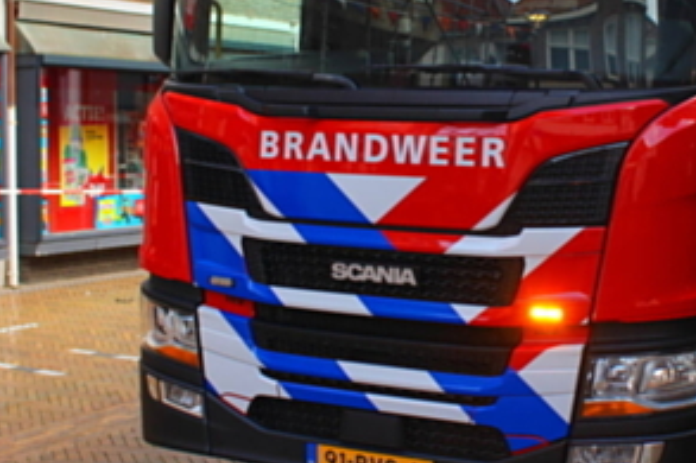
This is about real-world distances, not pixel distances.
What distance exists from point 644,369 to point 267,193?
1439 millimetres

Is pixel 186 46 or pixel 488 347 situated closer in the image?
pixel 488 347

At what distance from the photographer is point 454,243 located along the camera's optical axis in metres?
4.03

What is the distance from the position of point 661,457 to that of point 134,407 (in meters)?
4.41

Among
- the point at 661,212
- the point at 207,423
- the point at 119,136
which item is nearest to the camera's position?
the point at 661,212

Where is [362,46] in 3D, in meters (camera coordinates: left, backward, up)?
(-0.05, -4.37, 0.65)

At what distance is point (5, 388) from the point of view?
8.36m

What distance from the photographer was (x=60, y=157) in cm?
1411

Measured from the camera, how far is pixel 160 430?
494cm

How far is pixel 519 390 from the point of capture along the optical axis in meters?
4.02

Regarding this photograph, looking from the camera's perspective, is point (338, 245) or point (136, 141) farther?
point (136, 141)

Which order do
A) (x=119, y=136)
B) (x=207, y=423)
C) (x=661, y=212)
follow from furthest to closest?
(x=119, y=136) > (x=207, y=423) > (x=661, y=212)

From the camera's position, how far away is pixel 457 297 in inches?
160

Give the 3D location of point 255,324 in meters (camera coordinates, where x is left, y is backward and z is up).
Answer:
(0.32, -4.53, -0.33)

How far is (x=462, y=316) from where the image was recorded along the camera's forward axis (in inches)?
160

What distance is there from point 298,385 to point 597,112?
146 cm

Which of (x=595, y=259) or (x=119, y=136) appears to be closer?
(x=595, y=259)

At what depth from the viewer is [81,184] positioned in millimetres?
14361

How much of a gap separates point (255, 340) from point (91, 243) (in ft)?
32.3

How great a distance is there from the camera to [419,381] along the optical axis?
4.19 metres

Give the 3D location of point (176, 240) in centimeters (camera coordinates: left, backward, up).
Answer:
(63, -474, -3)

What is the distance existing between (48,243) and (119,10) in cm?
280

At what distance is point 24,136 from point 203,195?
30.2 feet
